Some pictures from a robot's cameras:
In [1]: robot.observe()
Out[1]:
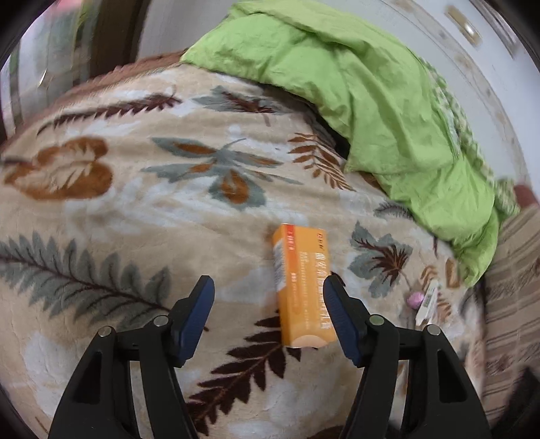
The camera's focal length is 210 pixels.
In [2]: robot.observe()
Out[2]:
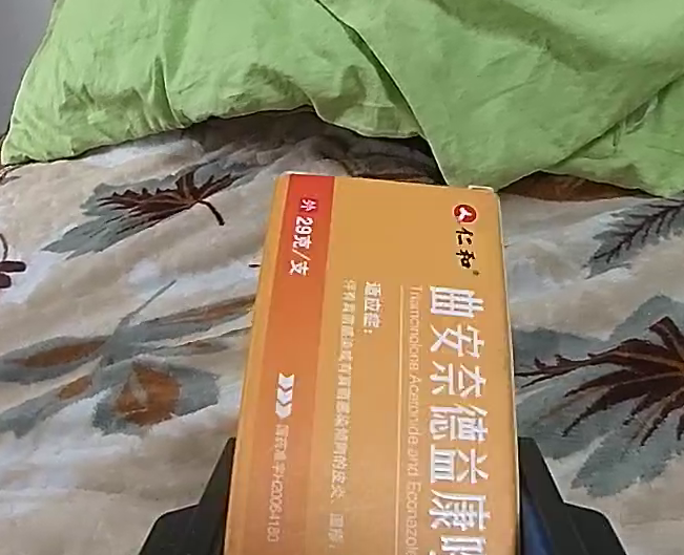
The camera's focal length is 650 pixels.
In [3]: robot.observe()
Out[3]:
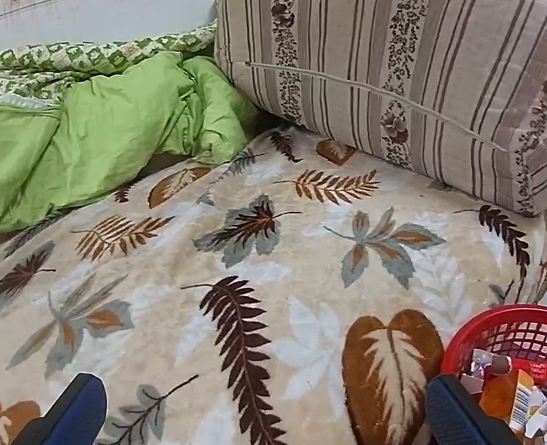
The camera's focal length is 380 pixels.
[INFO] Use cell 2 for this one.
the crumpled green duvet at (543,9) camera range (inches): 14.6
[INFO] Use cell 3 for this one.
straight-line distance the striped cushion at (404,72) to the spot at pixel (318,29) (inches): 7.5
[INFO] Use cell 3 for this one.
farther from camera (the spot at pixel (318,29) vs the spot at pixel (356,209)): spot at pixel (318,29)
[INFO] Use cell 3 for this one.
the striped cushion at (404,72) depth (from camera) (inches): 21.4
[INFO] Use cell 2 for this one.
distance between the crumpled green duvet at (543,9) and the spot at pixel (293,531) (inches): 14.8
